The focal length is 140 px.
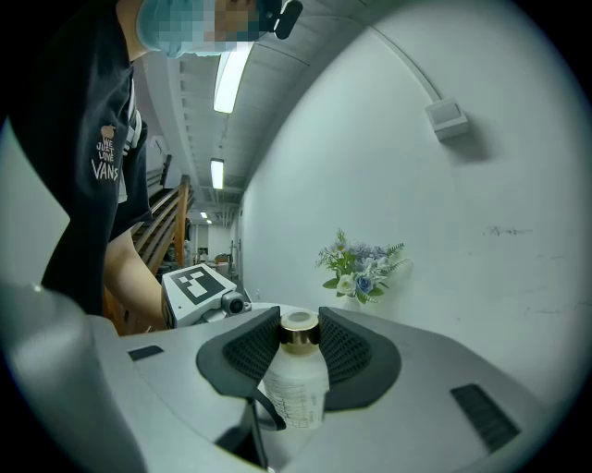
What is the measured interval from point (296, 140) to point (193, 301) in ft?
3.772

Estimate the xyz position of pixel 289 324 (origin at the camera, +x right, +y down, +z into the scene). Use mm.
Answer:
(-6, 69, 97)

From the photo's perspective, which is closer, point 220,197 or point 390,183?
point 390,183

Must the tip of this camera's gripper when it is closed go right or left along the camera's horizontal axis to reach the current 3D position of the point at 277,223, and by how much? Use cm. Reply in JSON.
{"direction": "left", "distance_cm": 15.9}

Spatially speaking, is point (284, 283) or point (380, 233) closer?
point (380, 233)

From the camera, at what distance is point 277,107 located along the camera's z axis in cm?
144.3

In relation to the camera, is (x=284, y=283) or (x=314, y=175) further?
(x=284, y=283)

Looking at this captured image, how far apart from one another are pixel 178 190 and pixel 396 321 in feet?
11.604

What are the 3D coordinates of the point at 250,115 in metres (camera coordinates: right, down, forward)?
(-0.665, -1.707, 1.528)

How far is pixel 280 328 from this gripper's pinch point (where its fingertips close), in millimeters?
22

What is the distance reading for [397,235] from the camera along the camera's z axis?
13.63 inches

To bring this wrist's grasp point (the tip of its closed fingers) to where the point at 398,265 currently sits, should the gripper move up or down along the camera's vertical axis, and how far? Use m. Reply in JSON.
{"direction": "down", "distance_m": 0.029}

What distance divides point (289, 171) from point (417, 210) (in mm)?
910

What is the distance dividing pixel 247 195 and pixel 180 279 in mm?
2979

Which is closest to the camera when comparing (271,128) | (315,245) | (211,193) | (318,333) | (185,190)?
(318,333)

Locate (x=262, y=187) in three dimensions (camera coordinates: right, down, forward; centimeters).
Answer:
(-46.3, -64.7, 173.4)

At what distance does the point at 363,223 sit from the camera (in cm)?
45.2

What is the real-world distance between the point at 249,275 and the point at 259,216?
3.506 ft

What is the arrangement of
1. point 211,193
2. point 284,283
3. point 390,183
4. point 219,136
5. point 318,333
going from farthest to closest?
point 211,193, point 219,136, point 284,283, point 390,183, point 318,333

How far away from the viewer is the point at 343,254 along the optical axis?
14.15 inches

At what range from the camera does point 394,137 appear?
33.0 cm

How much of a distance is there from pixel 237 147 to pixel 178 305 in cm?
289.1

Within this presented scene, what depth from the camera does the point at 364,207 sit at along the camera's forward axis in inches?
17.60

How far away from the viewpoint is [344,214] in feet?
1.734

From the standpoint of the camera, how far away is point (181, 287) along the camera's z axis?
123mm

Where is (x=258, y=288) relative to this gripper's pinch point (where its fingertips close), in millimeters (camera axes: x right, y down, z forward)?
(-486, 609, 1555)

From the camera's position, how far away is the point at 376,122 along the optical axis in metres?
0.379
